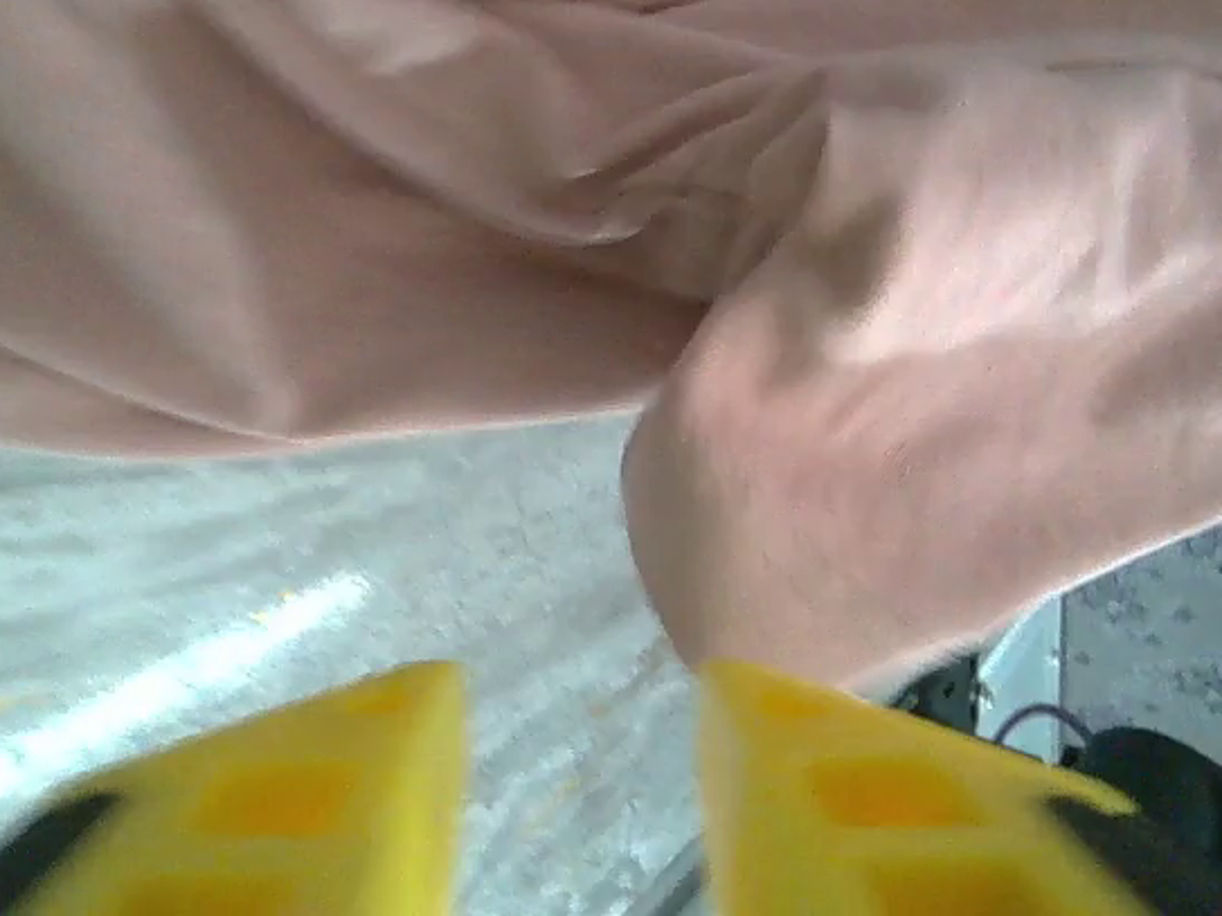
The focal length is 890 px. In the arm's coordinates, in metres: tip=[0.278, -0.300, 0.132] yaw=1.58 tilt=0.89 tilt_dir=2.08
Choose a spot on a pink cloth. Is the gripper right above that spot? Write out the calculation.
Pink cloth: pixel (253, 140)
Going straight down, the gripper lands at: (141, 529)
Gap right in the picture ≈ 0.008 m
Gap up in the picture ≈ 0.072 m
Picture right, in the arm's axes = (cos(yaw), sin(yaw)) = (cos(1.58), sin(1.58)) = (-0.009, 1.000)
Picture up, in the arm's axes = (-sin(yaw), cos(yaw)) = (-1.000, -0.009)
Move = gap right * picture right + gap up * picture up = 0.008 * (-0.009, 1.000) + 0.072 * (-1.000, -0.009) = (-0.072, 0.007) m
Goal = tip + move = (0.278, -0.300) + (-0.072, 0.007) = (0.206, -0.293) m
Length of the move = sqrt((-0.072)^2 + 0.007^2) = 0.072 m
Lined up (within 0.02 m)? 0.072 >= 0.02, so no
